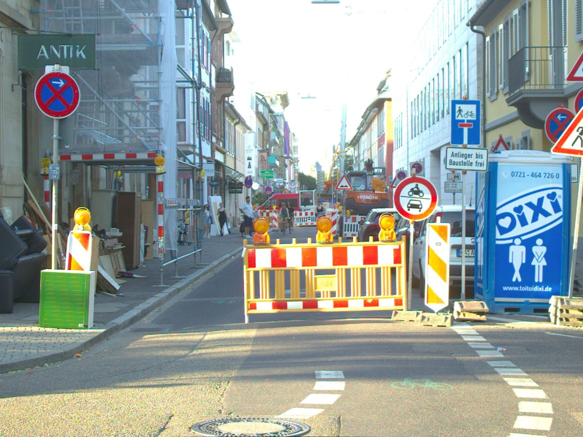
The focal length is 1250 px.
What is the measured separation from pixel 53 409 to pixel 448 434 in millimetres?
3015

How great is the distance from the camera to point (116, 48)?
894 inches

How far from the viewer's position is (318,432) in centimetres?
828

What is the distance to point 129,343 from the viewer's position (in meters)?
14.7

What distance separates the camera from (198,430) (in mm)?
8357

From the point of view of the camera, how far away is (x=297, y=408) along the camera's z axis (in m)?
9.43

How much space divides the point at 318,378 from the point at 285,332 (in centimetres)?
450

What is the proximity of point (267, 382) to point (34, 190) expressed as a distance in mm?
11617

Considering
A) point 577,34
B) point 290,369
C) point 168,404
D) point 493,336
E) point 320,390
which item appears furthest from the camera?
point 577,34

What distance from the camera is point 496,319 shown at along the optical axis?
16765mm

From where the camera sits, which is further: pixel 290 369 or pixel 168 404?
pixel 290 369

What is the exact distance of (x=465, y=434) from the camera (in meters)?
8.41

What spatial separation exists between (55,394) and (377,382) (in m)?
2.72

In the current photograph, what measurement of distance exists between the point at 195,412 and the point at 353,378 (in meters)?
2.28

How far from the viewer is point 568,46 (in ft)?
105

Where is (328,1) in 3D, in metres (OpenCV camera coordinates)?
(1.18, -6.93, 40.03)

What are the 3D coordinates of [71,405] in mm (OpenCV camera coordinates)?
(-1694, 1435, 9613)

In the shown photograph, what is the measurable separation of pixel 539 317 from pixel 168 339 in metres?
5.50

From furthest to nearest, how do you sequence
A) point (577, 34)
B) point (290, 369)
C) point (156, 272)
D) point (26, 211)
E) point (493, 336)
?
point (577, 34), point (156, 272), point (26, 211), point (493, 336), point (290, 369)

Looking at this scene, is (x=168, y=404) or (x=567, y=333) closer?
(x=168, y=404)

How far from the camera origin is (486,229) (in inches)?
717

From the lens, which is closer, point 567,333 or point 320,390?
point 320,390

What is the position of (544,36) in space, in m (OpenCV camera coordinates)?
(6.95, -4.97, 34.37)
